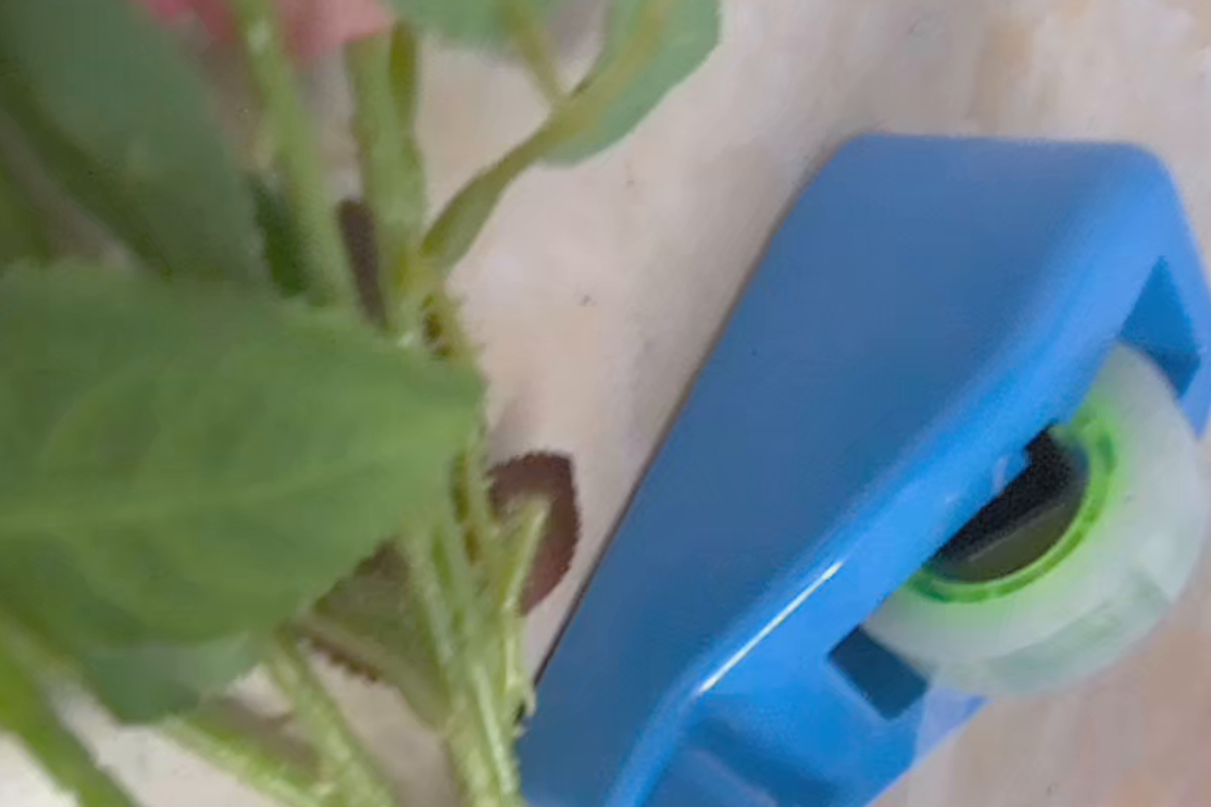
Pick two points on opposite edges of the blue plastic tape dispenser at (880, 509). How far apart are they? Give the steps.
True size: about 6.8 cm
Endpoints: (686, 403), (1130, 645)
Size in pixels = sqrt((1130 - 686)^2 + (645 - 403)^2) = 506 px
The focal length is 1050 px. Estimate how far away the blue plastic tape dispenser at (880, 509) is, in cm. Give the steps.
Distance from the camera = focal length * true size / size in pixels = 1050 * 6.8 / 506 = 14.1 cm
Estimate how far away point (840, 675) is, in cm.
15.1
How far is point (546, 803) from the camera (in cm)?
14.7
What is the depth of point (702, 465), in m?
0.154
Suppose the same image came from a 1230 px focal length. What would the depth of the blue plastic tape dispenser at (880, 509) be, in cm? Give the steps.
Distance from the camera = focal length * true size / size in pixels = 1230 * 6.8 / 506 = 16.5 cm
